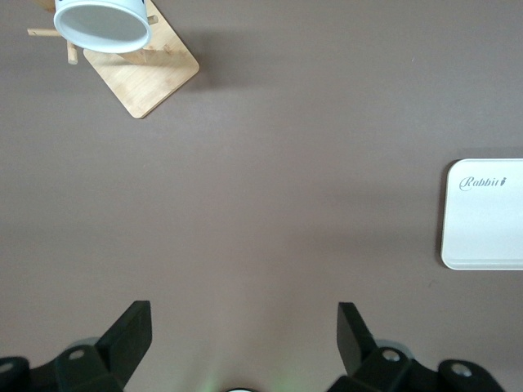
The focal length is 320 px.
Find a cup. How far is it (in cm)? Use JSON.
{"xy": [102, 24], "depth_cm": 34.8}
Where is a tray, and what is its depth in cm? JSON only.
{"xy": [486, 215], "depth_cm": 61.5}
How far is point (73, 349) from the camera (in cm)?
10.5
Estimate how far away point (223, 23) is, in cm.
57.8
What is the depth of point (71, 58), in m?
0.37
